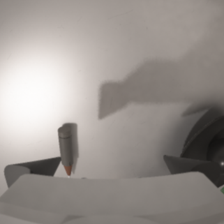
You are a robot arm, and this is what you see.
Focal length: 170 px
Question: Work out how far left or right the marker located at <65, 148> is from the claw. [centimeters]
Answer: left: 6.1 cm

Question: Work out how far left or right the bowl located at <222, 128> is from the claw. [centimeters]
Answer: right: 17.3 cm

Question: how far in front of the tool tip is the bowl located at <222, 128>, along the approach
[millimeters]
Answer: approx. 59 mm

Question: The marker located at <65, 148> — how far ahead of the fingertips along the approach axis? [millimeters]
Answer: approx. 47 mm

